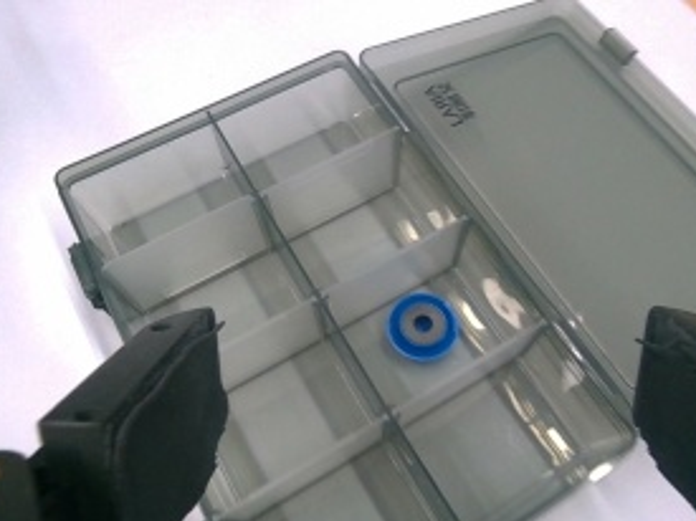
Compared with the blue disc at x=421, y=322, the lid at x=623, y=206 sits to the right in the photo.
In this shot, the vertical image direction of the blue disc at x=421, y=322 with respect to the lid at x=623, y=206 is down.
